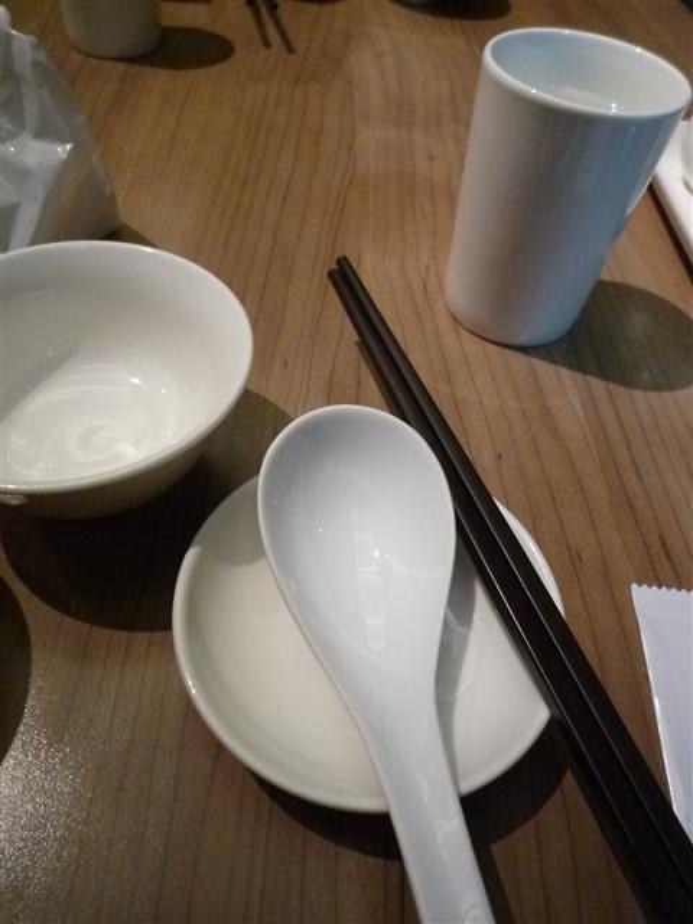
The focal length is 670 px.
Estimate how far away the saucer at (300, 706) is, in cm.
18.9
